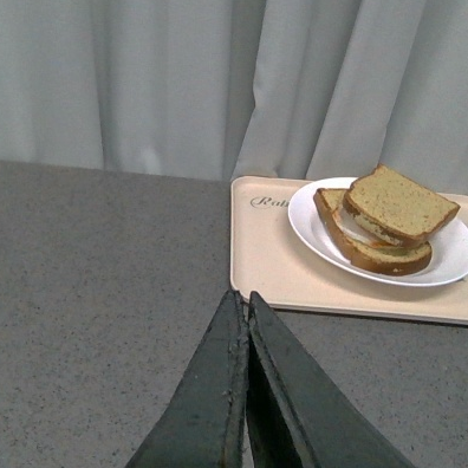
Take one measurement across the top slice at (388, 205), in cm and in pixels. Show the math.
Real size ≈ 10.5 cm
Edges: (351, 185), (435, 230)
Size in pixels = sqrt((435 - 351)^2 + (230 - 185)^2) = 95 px
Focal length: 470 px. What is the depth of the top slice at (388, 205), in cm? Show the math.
Depth = focal length * real size / size in pixels = 470 * 10.5 / 95 = 51.9 cm
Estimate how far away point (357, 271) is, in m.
0.528
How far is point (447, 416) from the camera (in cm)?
39.5
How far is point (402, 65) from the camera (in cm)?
58.9
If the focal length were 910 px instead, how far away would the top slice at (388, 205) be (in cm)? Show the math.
Depth = focal length * real size / size in pixels = 910 * 10.5 / 95 = 100.6 cm
